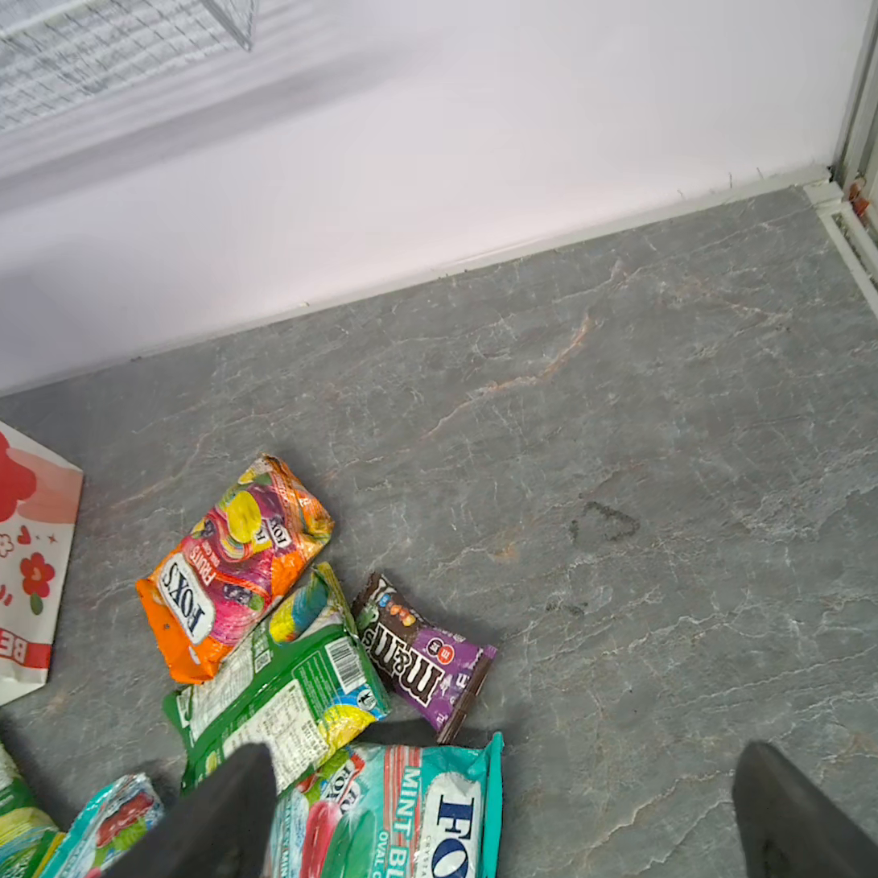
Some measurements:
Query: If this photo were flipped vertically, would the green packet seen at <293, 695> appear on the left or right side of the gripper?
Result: Left.
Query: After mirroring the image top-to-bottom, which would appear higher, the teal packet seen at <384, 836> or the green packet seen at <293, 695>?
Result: The teal packet.
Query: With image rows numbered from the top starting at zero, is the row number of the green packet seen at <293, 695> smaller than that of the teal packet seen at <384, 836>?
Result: Yes.
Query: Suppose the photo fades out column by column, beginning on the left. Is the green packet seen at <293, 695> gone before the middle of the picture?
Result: Yes.
